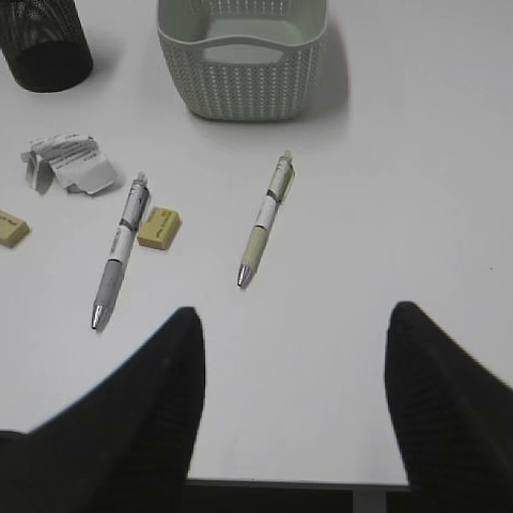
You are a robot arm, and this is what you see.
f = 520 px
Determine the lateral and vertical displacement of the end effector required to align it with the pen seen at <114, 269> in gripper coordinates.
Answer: The in-plane displacement from the gripper axis to the pen seen at <114, 269> amounts to 13.0 centimetres to the left and 10.7 centimetres down.
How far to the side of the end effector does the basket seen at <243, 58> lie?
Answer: Roughly 4.1 centimetres to the left.
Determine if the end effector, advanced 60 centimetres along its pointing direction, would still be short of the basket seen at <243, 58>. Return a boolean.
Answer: false
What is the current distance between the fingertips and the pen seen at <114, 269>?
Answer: 29.6 centimetres.
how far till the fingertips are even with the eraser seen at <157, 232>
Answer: 27.1 centimetres along the approach axis.
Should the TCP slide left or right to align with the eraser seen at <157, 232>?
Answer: Should be left.
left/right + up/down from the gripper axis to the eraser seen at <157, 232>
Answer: It's 10.3 centimetres to the left and 9.0 centimetres down in the gripper's frame.
